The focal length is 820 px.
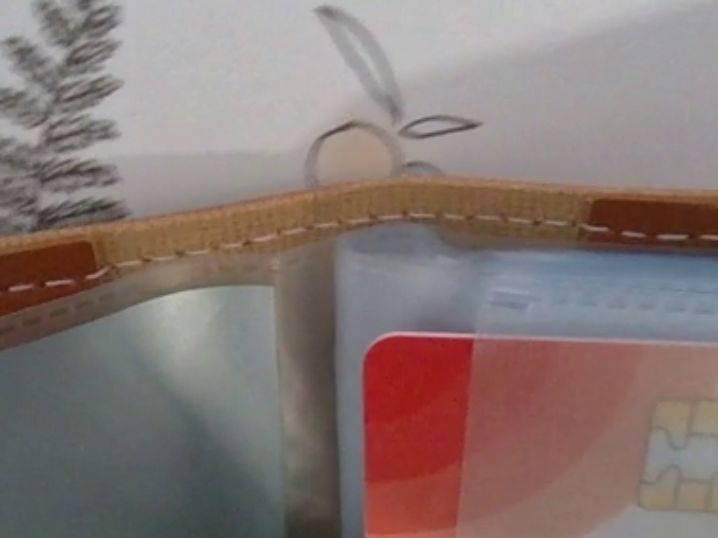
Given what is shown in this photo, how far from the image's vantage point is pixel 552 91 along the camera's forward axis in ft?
0.260

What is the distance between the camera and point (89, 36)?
66 millimetres

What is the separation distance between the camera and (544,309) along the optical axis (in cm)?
6.5

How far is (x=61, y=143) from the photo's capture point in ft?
0.223

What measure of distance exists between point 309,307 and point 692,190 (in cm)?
4.0

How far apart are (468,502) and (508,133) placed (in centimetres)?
3.4

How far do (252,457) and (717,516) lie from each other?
41 millimetres

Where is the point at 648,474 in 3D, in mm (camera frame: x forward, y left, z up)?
(69, -24, -17)

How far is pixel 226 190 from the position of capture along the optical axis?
74mm

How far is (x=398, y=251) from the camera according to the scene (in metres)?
0.071

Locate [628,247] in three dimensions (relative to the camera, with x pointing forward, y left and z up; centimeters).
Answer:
(7.4, -2.3, 0.2)

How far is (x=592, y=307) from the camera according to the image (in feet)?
0.214

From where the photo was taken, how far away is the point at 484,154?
8.0 cm

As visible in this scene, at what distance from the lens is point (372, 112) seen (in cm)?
7.5

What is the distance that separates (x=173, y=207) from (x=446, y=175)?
0.084 ft

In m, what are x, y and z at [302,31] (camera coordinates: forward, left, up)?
(0.071, 0.005, 0.020)

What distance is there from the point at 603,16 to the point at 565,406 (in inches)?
1.41
